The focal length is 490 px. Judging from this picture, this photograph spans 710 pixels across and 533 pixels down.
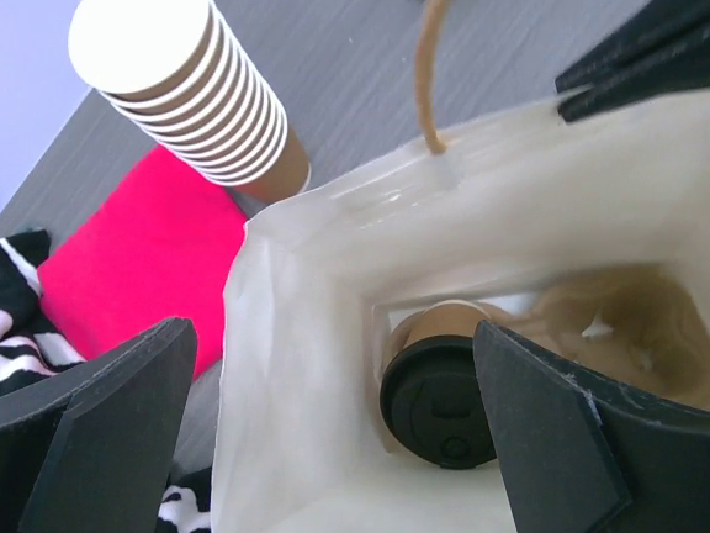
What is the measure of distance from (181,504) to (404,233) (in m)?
0.277

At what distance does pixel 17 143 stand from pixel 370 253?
20.54 inches

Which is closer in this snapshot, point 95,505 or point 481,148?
point 95,505

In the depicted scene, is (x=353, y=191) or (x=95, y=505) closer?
(x=95, y=505)

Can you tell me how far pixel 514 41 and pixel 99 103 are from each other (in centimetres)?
47.8

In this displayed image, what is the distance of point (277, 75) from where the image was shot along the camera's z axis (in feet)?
1.687

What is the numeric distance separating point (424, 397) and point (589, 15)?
0.374 metres

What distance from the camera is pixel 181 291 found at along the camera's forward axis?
0.460 m

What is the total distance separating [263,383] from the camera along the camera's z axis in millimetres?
201

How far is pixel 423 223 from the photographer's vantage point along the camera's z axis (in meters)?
0.241

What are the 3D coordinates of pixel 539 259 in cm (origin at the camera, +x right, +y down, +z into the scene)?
(12.6, -0.5, 33.2)

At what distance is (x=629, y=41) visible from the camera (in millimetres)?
132

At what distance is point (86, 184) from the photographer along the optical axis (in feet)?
1.833

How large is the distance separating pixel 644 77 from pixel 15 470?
164 mm

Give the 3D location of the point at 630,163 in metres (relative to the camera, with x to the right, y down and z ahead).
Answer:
(0.120, -0.045, 0.212)

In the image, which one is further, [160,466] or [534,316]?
[534,316]

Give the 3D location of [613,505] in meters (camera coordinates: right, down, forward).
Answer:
(0.041, 0.038, 0.076)

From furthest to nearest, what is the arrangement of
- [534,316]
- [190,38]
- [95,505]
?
[534,316], [190,38], [95,505]

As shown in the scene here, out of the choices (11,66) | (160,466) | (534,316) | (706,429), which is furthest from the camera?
(11,66)

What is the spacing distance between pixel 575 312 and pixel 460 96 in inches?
8.69

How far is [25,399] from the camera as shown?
0.083m

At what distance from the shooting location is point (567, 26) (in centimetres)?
43.5

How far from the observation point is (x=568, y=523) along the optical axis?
90 mm
